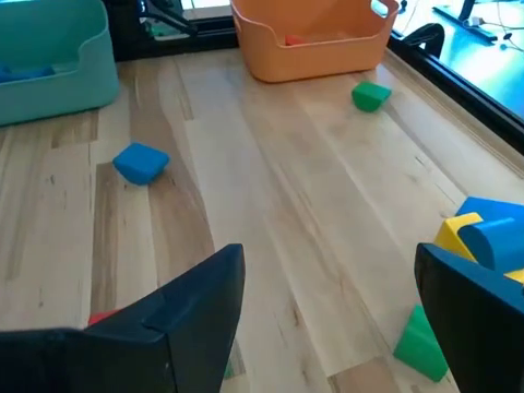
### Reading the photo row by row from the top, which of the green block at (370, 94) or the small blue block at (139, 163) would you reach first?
the green block

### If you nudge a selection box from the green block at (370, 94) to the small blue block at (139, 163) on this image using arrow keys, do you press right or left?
left

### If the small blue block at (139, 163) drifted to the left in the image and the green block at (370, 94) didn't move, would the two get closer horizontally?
no

